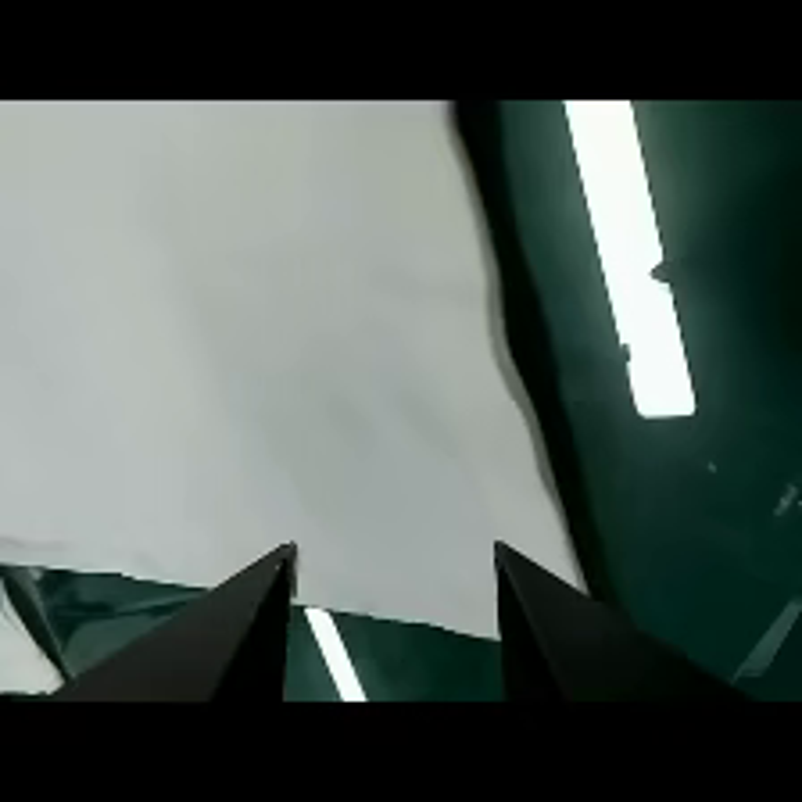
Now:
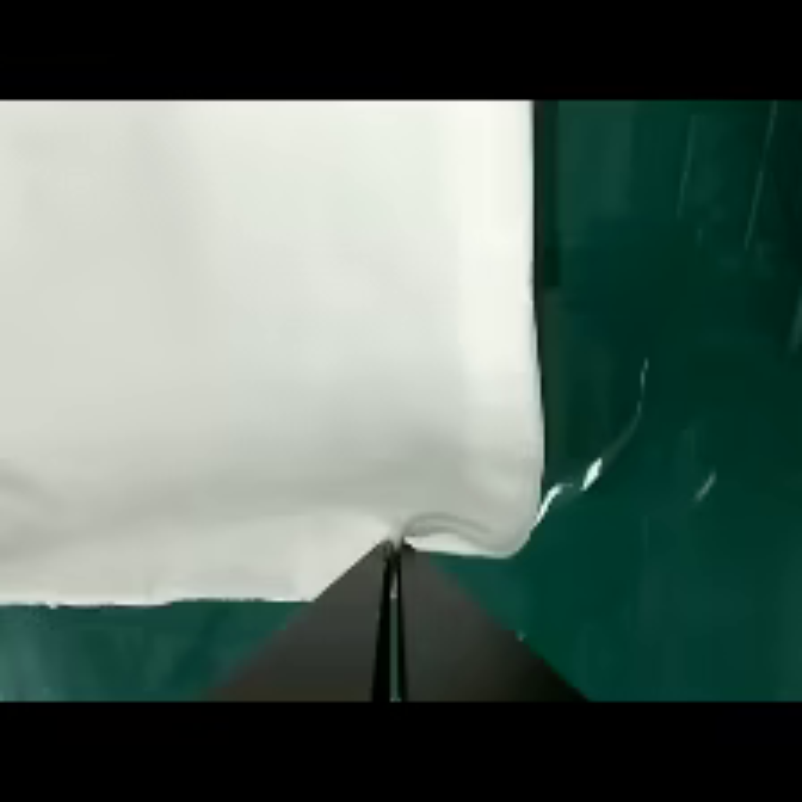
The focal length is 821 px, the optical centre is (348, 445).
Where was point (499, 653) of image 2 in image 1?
on the gripper
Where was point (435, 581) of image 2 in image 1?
on the gripper
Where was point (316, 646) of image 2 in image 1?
on the gripper
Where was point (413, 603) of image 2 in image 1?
on the gripper
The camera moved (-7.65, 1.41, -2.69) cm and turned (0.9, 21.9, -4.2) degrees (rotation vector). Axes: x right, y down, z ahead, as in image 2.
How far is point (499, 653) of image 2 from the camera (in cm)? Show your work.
Same point in image 1: it moves with the camera, so can't triangulate
Depth by eye ≈ 11.7 cm
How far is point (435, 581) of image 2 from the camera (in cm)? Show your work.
Same point in image 1: it moves with the camera, so can't triangulate
Depth by eye ≈ 14.6 cm
